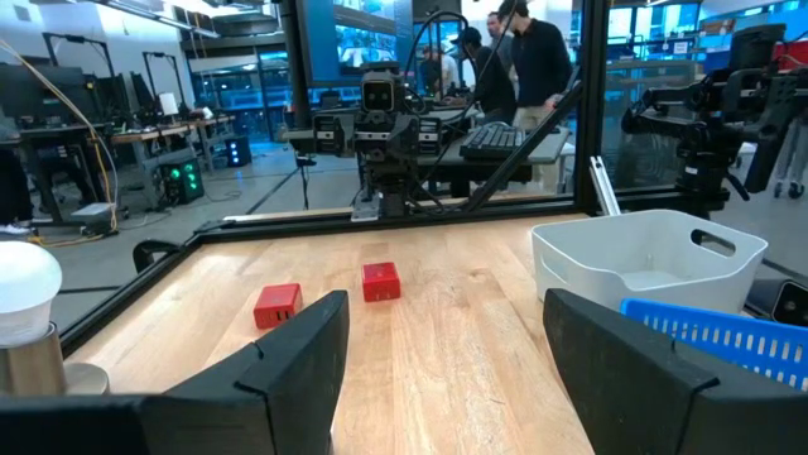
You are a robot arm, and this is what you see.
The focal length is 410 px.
Is the red block near (x=380, y=277) still farther away than 600 millimetres along the line the tool tip is pointing? Return JSON. Answer: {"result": false}
What side-to-side motion aligns the claw with the red block near (x=380, y=277)? Measure in millimetres. Return JSON. Positive means right. Answer: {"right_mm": -45}
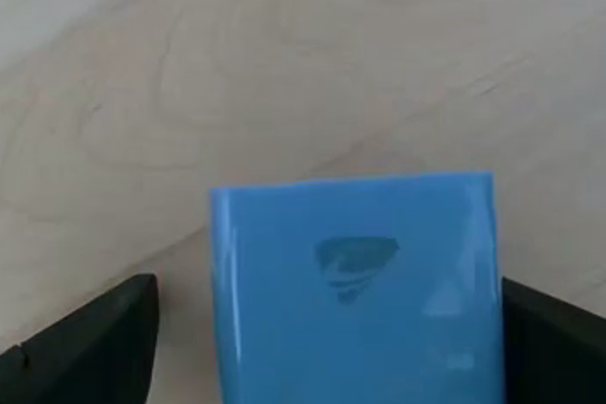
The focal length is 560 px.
What side-to-side motion aligns the claw with the light blue block? Measure in millimetres. Return JSON. Use signs: + is right. Answer: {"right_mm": 5}
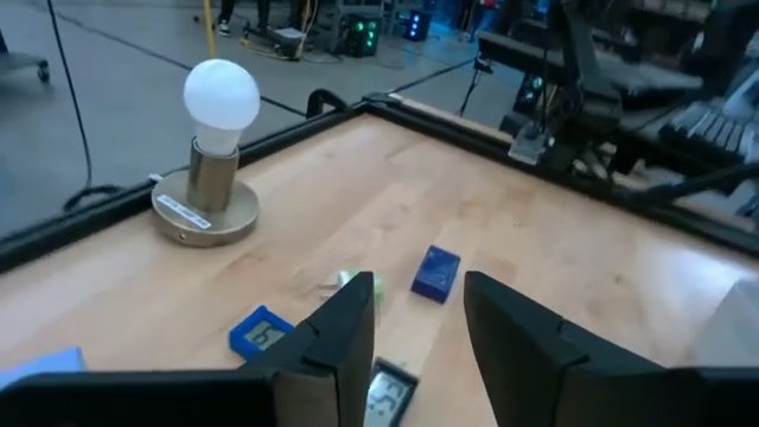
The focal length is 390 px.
What side-to-side motion aligns the claw with the dark blue block near (x=435, y=273)? Measure in millimetres. Return JSON. Count right as positive. Answer: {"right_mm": 40}
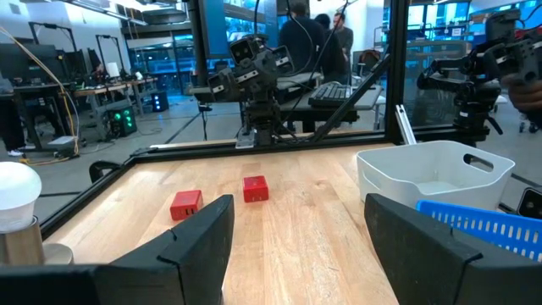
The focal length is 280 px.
What side-to-side motion aligns the claw with the red block near (x=255, y=185)? Measure in millimetres. Return JSON. Positive means right. Answer: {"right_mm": -45}
